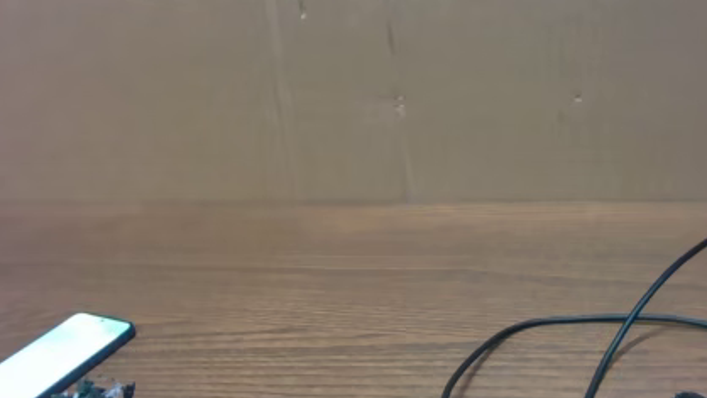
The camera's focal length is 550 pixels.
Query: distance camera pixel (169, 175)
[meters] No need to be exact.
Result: 0.76 m
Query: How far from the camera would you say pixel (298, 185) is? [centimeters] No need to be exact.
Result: 70 cm
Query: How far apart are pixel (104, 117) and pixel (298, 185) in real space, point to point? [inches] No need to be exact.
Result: 11 in
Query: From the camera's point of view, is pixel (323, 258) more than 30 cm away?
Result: yes
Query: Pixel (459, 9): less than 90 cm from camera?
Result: yes
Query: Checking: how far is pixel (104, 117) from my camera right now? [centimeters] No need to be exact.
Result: 77 cm
